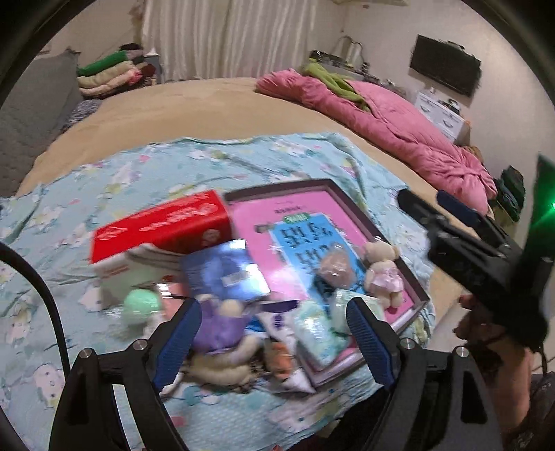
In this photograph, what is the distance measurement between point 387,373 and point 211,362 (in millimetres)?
151

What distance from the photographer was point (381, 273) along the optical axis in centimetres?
27.5

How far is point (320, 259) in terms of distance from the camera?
0.31m

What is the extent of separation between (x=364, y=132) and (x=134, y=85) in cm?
172.3

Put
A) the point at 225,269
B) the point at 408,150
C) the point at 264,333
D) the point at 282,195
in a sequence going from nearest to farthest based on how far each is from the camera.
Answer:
the point at 264,333 → the point at 225,269 → the point at 282,195 → the point at 408,150

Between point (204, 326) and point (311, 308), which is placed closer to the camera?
point (204, 326)

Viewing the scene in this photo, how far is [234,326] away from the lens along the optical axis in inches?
6.57

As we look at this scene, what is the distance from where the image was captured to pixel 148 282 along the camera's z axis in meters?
0.22

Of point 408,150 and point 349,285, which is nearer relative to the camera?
point 349,285

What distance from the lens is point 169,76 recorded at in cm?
171.2

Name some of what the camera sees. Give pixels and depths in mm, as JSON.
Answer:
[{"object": "bed", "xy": [215, 104], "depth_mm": 757}]

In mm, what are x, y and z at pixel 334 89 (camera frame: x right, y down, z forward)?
(292, -761, 829)

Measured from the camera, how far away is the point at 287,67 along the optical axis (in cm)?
230.9

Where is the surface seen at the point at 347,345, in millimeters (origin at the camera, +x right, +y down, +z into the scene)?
(80, 113, 206)

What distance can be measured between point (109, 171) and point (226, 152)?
31.0 centimetres

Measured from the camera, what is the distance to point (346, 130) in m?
0.76

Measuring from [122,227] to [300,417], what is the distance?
300mm

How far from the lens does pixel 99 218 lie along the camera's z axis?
30.3cm
